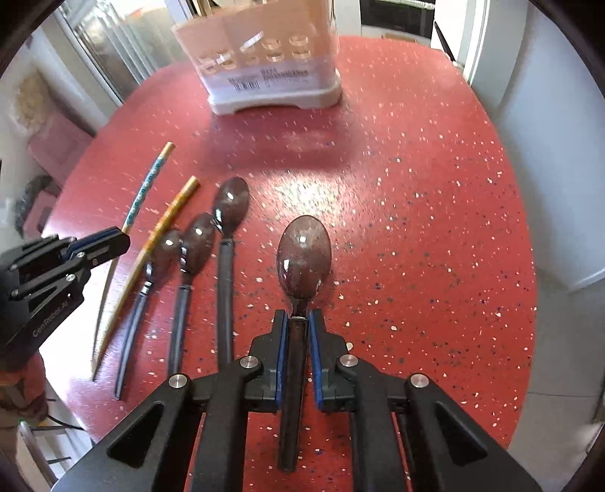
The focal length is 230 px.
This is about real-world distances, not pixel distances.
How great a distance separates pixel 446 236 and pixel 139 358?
0.248 m

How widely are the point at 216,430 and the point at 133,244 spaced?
0.654ft

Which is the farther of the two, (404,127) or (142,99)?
(142,99)

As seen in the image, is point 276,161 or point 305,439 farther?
point 276,161

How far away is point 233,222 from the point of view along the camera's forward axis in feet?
0.547

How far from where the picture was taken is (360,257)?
0.142 m

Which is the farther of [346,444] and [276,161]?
[276,161]

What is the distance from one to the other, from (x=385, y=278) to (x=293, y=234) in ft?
0.204

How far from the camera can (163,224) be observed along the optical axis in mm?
176

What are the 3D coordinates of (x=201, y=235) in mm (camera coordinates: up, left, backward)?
(17, 72, -166)

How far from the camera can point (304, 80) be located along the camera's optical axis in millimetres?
177

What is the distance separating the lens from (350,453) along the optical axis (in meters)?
0.100

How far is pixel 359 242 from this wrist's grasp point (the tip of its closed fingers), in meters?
0.063

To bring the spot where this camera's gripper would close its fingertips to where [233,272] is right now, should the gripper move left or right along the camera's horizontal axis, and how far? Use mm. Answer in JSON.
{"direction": "left", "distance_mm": 44}

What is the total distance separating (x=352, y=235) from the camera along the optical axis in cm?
14.9

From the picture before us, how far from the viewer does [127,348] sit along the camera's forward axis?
0.479 ft

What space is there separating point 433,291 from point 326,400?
0.101 meters

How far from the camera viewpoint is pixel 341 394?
2.58 inches

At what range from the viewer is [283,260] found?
0.426ft

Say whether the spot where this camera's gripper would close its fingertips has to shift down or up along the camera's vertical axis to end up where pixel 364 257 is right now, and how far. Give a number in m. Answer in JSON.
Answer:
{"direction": "up", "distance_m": 0.037}

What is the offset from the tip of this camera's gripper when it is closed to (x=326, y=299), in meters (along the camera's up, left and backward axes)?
(0.012, -0.017, -0.008)

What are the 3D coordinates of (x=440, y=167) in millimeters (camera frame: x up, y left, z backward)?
(76, -120, -156)

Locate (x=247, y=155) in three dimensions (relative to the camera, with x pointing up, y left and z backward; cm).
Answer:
(9.3, 4.4, -19.1)

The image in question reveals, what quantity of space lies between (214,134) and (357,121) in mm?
149

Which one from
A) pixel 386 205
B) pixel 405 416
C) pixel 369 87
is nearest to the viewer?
pixel 405 416

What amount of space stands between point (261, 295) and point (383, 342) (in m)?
0.080

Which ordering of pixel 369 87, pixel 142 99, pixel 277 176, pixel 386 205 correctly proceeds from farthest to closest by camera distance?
pixel 142 99 → pixel 369 87 → pixel 277 176 → pixel 386 205
